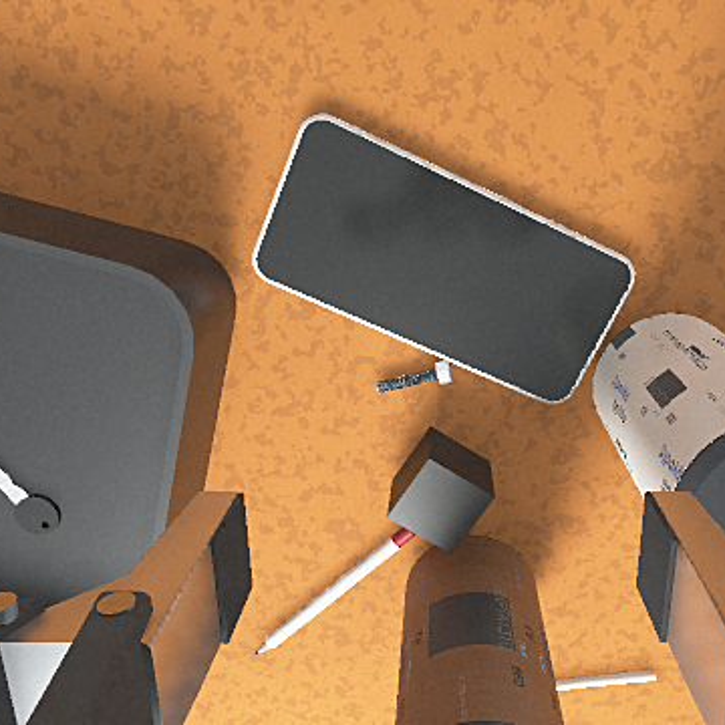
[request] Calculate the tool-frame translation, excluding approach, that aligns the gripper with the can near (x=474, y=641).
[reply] 1.1 cm to the right and 11.9 cm down.
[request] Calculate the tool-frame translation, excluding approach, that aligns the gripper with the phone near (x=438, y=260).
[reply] 0.3 cm to the left and 2.0 cm up.
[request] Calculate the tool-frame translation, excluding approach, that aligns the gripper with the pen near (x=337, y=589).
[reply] 5.5 cm to the left and 14.6 cm down.
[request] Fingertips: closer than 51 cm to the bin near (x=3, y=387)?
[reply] Yep.
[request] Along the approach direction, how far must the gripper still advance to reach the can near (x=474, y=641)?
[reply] 11.7 cm.
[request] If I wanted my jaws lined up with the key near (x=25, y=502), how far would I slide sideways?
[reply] 20.0 cm to the left.
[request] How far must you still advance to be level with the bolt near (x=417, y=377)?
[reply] 18.8 cm.
